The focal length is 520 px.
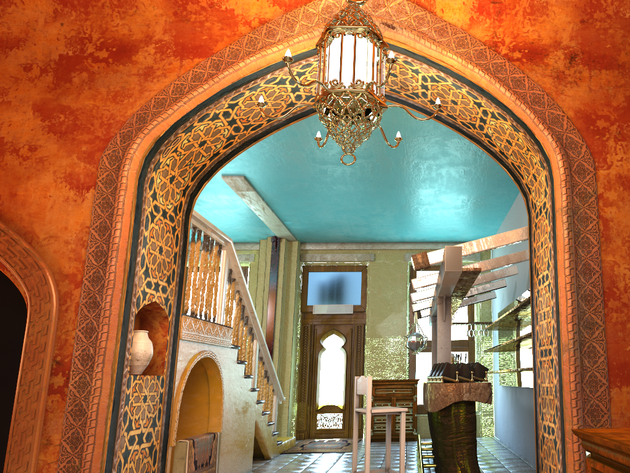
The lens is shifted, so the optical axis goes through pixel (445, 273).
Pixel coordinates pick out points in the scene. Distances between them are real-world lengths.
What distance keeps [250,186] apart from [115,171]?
13.9 ft

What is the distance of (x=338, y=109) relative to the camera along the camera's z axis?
3650 mm

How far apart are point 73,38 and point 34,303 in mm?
2340

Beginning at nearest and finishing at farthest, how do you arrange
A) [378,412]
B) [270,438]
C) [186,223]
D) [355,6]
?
[355,6] < [186,223] < [378,412] < [270,438]

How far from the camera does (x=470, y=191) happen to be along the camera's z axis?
9.06 metres

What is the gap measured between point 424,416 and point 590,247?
8.13 m

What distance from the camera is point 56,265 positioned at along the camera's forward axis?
422cm

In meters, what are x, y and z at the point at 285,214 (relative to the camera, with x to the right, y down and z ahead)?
(-3.03, -1.15, 10.14)

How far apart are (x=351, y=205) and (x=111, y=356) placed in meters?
5.96

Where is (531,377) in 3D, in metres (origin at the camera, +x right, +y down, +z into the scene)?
(1.37, 1.53, 7.78)

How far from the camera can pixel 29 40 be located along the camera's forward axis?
15.0ft

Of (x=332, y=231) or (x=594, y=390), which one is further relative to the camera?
(x=332, y=231)

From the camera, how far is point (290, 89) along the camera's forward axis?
5187 millimetres

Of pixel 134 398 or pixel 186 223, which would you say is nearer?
pixel 134 398

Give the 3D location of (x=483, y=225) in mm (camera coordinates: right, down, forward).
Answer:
(870, -1024, 11099)

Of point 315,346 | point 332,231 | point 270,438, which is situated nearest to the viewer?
point 270,438

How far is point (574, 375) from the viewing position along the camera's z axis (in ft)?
13.7

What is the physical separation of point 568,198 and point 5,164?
4.72 meters

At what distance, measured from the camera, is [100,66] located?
456 cm

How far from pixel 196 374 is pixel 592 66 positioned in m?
5.53

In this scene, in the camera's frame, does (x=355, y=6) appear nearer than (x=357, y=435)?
Yes

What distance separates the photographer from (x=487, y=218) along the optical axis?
10.6m

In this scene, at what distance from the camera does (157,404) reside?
483 centimetres
